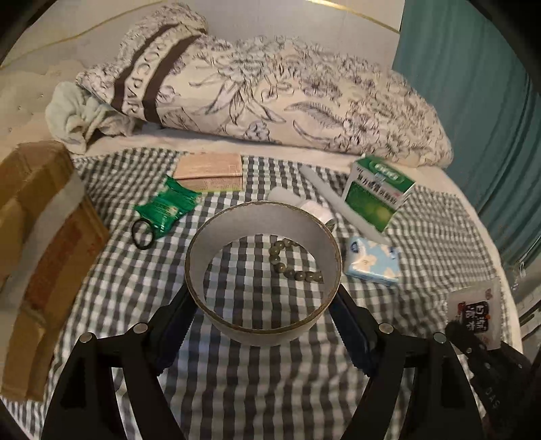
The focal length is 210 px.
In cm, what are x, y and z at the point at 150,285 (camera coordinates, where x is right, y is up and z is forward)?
(-12.2, -5.9, 19.7)

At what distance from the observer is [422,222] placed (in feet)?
1.00

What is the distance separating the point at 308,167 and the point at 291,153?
2.52 inches

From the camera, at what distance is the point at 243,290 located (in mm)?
208

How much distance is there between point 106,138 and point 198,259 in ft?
1.99

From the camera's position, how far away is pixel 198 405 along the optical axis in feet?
0.41

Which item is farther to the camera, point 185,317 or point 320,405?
point 320,405

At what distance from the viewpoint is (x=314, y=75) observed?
0.37 metres

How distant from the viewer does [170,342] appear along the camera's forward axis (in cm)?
7.1

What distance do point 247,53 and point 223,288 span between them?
0.48 m

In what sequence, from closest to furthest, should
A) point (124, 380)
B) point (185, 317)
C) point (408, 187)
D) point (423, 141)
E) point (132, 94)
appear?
point (185, 317) → point (124, 380) → point (408, 187) → point (132, 94) → point (423, 141)

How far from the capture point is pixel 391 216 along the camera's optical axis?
260 millimetres

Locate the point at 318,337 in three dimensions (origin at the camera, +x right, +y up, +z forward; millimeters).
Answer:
(54, -104, 182)

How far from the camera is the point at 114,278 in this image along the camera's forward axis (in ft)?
0.63

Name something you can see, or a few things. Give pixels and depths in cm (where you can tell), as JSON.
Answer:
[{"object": "bead bracelet", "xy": [292, 267]}, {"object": "teal curtain", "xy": [490, 102]}, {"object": "green sachet", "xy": [167, 206], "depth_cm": 25.4}, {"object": "white stick", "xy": [338, 200], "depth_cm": 32.0}, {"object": "cardboard box", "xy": [34, 244]}, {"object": "flat pink box", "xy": [210, 171], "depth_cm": 29.1}]

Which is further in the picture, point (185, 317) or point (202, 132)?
point (202, 132)

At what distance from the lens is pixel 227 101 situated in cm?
34.0

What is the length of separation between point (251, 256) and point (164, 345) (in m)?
0.18
